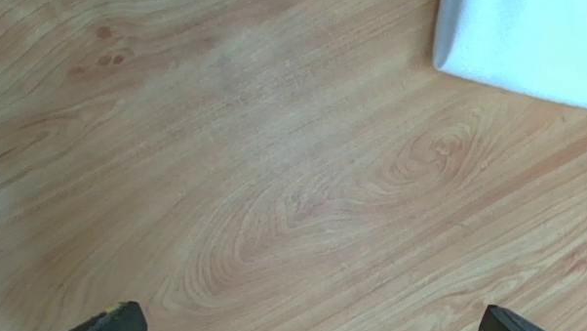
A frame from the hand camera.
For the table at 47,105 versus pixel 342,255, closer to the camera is the table at 47,105.
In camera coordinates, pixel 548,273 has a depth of 0.359m.
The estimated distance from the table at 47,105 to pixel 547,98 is 0.246m.
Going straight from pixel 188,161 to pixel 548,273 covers 0.219m.
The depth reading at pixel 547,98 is 0.337m.
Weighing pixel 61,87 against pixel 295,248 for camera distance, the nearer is pixel 61,87.
